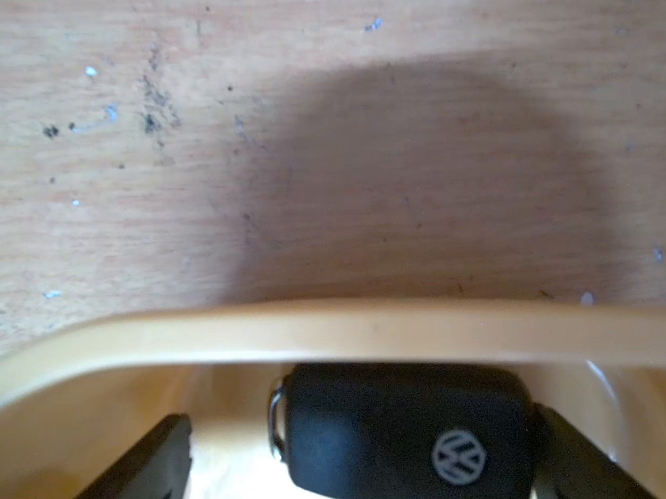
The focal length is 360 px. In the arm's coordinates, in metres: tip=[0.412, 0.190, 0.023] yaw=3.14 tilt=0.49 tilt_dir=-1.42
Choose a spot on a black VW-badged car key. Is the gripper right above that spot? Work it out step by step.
Black VW-badged car key: pixel (408, 442)
Going straight down, the gripper lands at: (352, 431)
Offset right in the image ~ 0.014 m
Offset up in the image ~ 0.003 m
Image right, in the arm's axes = (cos(yaw), sin(yaw)) = (cos(3.14), sin(3.14)) = (-1.000, 0.002)
Image up, in the arm's axes = (-sin(yaw), cos(yaw)) = (-0.002, -1.000)
Move = offset right * image right + offset up * image up = 0.014 * (-1.000, 0.002) + 0.003 * (-0.002, -1.000) = (-0.014, -0.003) m
Target = tip + move = (0.412, 0.190) + (-0.014, -0.003) = (0.398, 0.187) m
Length of the move = sqrt((-0.014)**2 + (-0.003)**2) = 0.014 m
Lined up (within 0.02 m)? 0.014 < 0.02, so yes
